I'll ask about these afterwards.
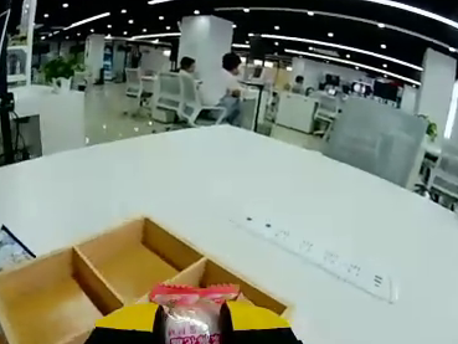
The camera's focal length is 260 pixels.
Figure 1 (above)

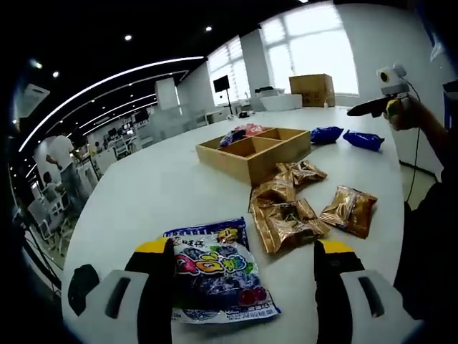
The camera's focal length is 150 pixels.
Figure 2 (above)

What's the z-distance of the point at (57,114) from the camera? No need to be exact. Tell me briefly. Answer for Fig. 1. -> Around 162 cm.
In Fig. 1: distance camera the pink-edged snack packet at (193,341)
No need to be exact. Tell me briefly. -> Approximately 9 cm.
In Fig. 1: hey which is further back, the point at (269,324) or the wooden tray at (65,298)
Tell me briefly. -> The wooden tray at (65,298) is farther.
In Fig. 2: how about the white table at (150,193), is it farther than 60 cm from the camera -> Nope.
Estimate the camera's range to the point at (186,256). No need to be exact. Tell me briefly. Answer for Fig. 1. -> About 27 cm from the camera.
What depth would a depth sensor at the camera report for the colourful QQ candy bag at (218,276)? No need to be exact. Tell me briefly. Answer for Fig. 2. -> I'd estimate 9 cm.
